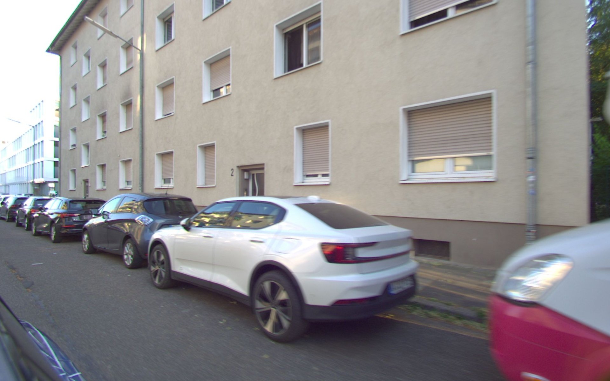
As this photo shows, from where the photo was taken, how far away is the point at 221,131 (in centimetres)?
1106

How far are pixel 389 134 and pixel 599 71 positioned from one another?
4.62m

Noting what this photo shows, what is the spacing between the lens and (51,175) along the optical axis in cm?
5440

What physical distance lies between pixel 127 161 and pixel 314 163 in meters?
13.4

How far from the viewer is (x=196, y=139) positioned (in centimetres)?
1218

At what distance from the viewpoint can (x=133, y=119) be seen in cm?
1633

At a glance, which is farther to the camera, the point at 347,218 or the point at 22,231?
the point at 22,231

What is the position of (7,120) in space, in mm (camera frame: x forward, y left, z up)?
(32105, 29633, 6810)

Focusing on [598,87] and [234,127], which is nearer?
[598,87]

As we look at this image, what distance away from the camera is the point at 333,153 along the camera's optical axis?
791 centimetres

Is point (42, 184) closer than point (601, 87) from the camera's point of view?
No

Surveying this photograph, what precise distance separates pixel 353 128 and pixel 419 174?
183 cm

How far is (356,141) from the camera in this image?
7.48 metres

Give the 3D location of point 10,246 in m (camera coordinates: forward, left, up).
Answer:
(9.24, 8.46, -1.61)

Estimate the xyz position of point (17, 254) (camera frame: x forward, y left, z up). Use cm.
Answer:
(795, 709, -158)

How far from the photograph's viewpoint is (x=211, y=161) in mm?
12090

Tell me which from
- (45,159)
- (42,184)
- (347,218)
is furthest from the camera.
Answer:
(42,184)

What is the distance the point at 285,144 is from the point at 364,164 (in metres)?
2.63

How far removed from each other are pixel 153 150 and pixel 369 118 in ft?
37.0

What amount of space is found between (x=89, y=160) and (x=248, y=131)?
16.6 m

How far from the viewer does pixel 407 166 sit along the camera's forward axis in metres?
7.06

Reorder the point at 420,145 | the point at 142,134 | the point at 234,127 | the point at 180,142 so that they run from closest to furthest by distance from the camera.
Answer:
the point at 420,145 → the point at 234,127 → the point at 180,142 → the point at 142,134

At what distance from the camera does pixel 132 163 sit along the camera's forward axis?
16.3 metres
